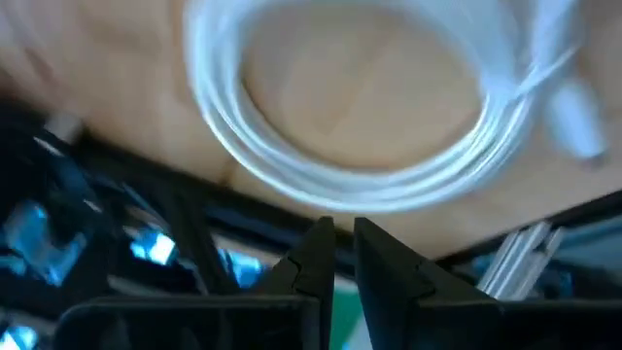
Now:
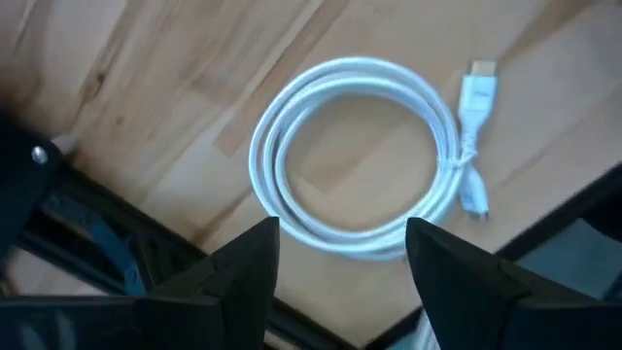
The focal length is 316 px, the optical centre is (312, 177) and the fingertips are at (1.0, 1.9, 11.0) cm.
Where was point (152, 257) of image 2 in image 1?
[178, 211]
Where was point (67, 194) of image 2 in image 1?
[95, 168]
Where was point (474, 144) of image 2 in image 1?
[558, 42]
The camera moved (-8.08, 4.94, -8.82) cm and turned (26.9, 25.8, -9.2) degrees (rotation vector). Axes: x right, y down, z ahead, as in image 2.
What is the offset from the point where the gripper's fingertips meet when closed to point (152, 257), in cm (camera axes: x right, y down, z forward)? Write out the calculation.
Same point in image 1: (178, 211)
Lens distortion: small
With the camera's turn undone = (178, 211) rotated by (-26.9, -25.8, 9.2) degrees = (-140, 387)
Parallax in x = -140 − 152 = -292 px
Pixels from centre = -140 − 312 = -452 px
Depth = (focal length × move right − pixels from centre × move ahead) ÷ parallax = (316 × (-8.08) − (-452) × (-8.82)) ÷ (-292) = (-2553.28 − 3986.64) ÷ (-292) = -6539.92 ÷ (-292) = 22.4 cm
Right of the camera ≈ -11.5 cm
Down from the camera ≈ 5.7 cm
Offset = (right, down, depth) − fingertips = (-11.5, 5.7, 22.4) − (1.0, 1.9, 11.0) = (-12.5, 3.8, 11.4) cm
Between the fingers? no
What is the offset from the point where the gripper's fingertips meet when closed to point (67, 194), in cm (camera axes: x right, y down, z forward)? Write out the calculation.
Same point in image 1: (95, 168)
Lens distortion: small
With the camera's turn undone = (95, 168) rotated by (-26.9, -25.8, 9.2) degrees = (-301, 294)
Parallax in x = -301 − 67 = -368 px
Pixels from centre = -301 − 312 = -613 px
Depth = (focal length × move right − pixels from centre × move ahead) ÷ parallax = (316 × (-8.08) − (-613) × (-8.82)) ÷ (-368) = (-2553.28 − 5406.66) ÷ (-368) = -7959.94 ÷ (-368) = 21.6 cm
Right of the camera ≈ -17.0 cm
Down from the camera ≈ 1.2 cm
Offset = (right, down, depth) − fingertips = (-17.0, 1.2, 21.6) − (1.0, 1.9, 11.0) = (-18.0, -0.7, 10.6) cm
Between the fingers? no
